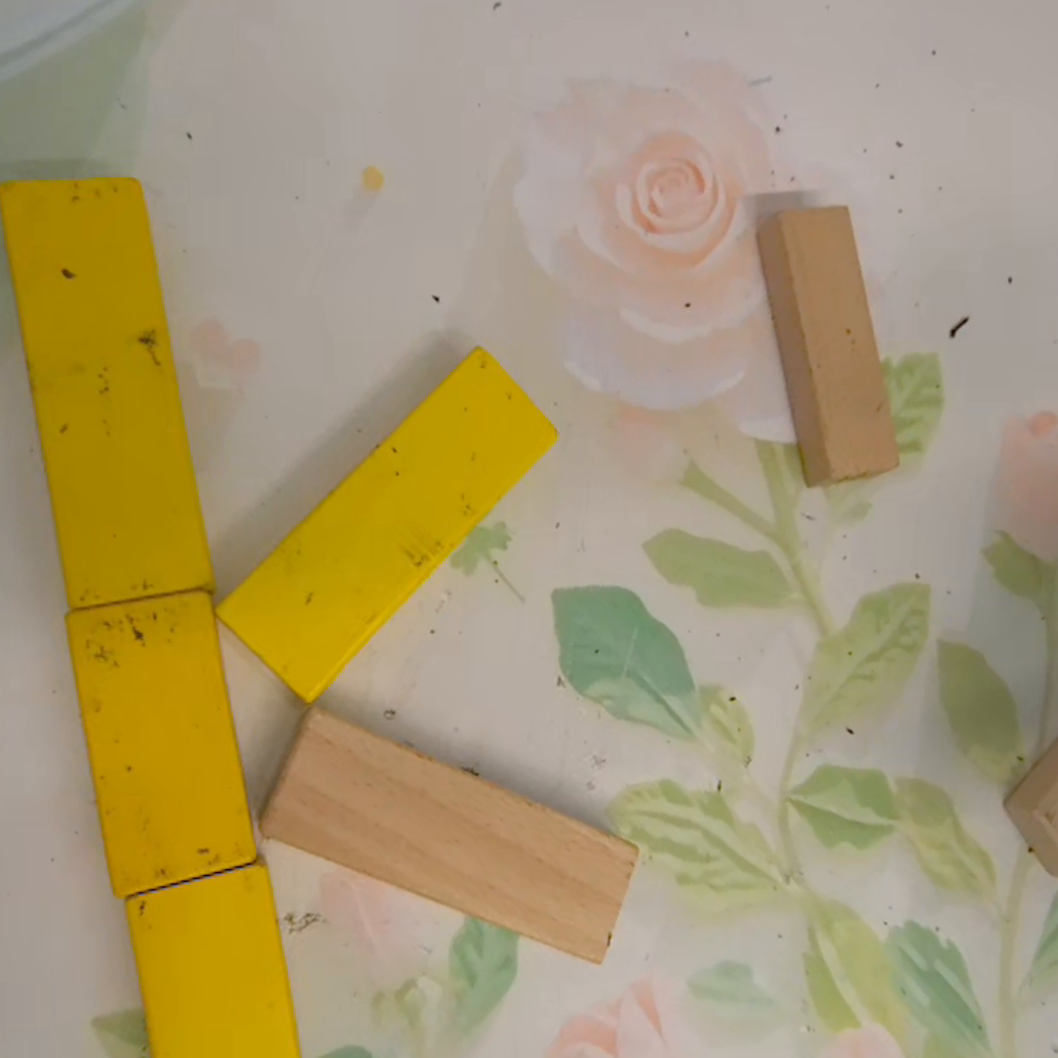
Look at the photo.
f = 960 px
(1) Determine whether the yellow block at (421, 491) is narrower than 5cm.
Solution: yep
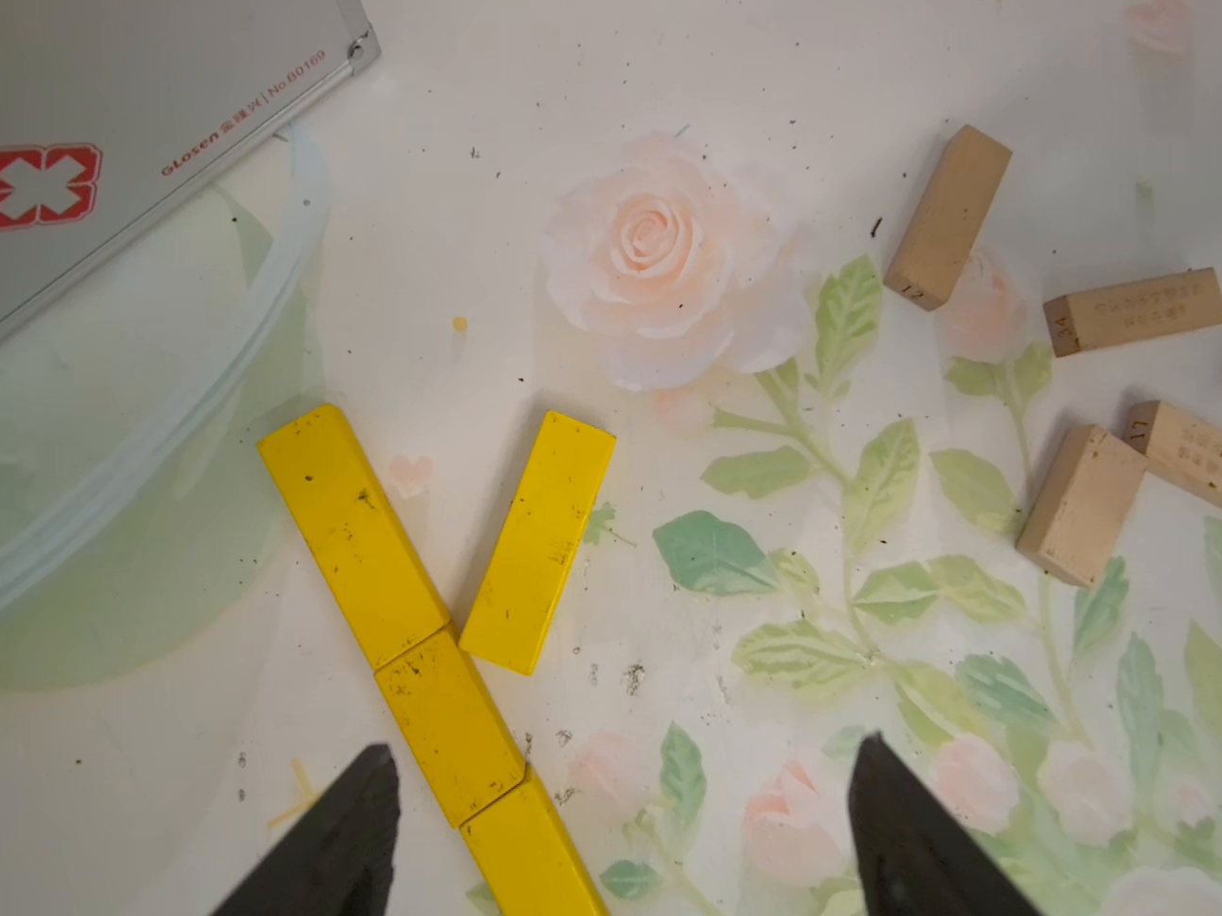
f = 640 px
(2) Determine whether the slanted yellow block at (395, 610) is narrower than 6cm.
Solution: yep
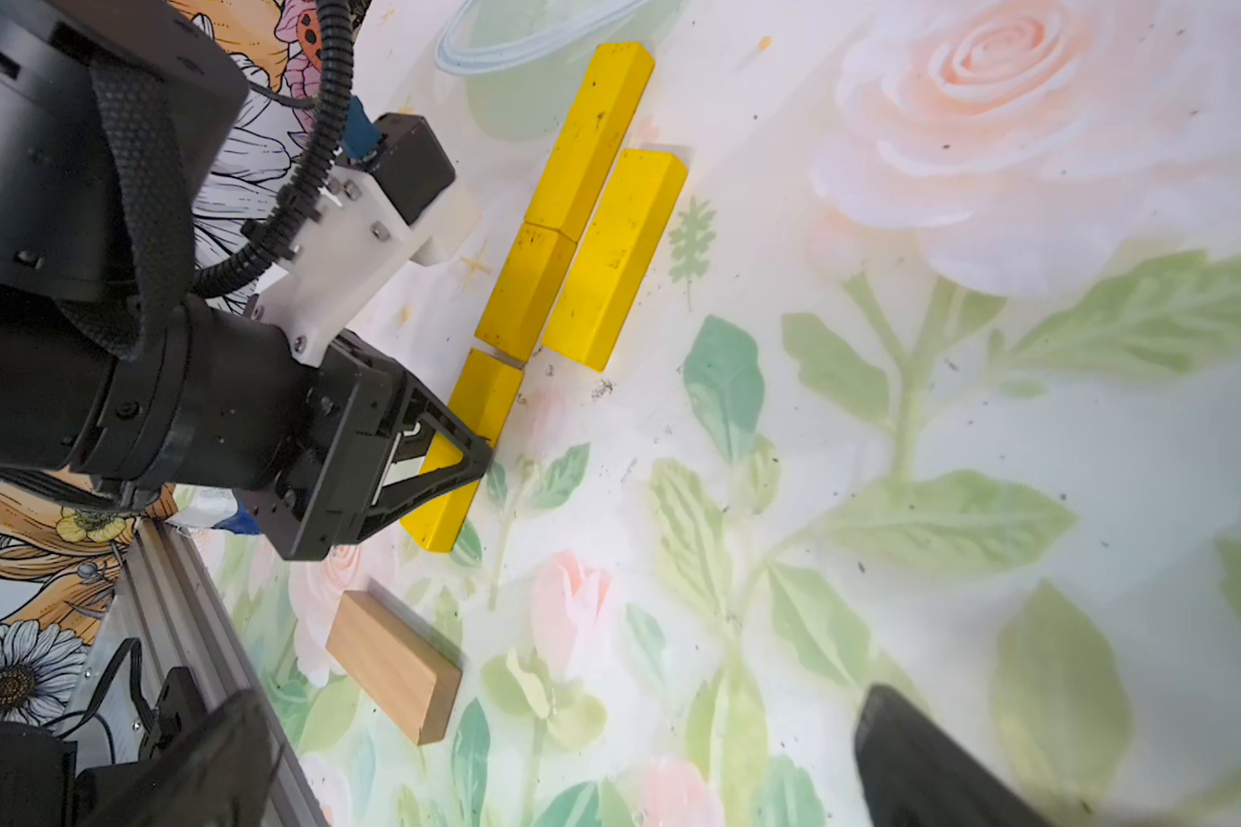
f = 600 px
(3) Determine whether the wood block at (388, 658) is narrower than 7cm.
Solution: yep
